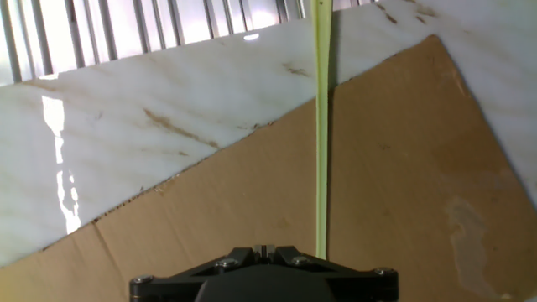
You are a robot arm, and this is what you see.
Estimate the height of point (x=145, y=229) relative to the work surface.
approx. 0.0 cm
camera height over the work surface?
approx. 42.1 cm
